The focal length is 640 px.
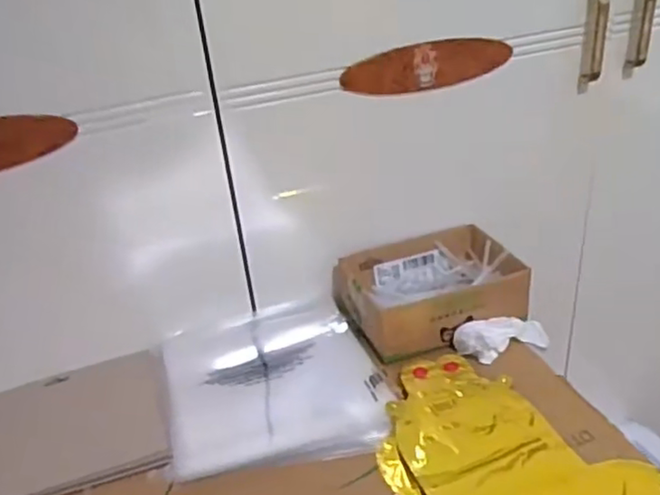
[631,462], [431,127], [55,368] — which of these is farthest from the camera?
[431,127]

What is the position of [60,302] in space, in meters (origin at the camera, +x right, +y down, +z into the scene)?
(-0.308, 0.063, 0.731)

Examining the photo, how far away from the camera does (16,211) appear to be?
0.660 meters

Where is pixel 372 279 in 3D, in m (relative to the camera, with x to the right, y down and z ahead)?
(0.051, 0.038, 0.759)

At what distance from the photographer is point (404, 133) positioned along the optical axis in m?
0.921

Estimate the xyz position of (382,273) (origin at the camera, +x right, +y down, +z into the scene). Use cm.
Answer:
(6.3, 3.1, 76.5)

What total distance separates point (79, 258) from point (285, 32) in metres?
0.339

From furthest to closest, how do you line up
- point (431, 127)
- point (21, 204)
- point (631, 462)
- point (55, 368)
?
point (431, 127) > point (55, 368) > point (21, 204) > point (631, 462)

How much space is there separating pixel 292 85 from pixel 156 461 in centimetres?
40.2

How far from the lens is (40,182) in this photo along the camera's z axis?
2.097 ft

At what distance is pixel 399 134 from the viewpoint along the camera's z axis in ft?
3.010

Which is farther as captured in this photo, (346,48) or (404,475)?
(346,48)

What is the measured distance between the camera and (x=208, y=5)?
23.77 inches

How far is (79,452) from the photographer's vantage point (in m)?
0.614

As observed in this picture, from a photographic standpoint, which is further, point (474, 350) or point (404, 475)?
point (474, 350)

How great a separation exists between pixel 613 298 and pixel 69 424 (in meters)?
0.923

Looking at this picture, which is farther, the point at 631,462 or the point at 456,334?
the point at 456,334

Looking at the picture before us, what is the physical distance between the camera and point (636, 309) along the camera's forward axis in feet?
3.732

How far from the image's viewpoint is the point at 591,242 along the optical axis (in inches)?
43.29

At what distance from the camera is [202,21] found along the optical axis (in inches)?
23.88

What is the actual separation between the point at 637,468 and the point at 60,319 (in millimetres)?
611

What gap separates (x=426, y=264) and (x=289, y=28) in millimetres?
320

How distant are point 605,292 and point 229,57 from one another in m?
0.822
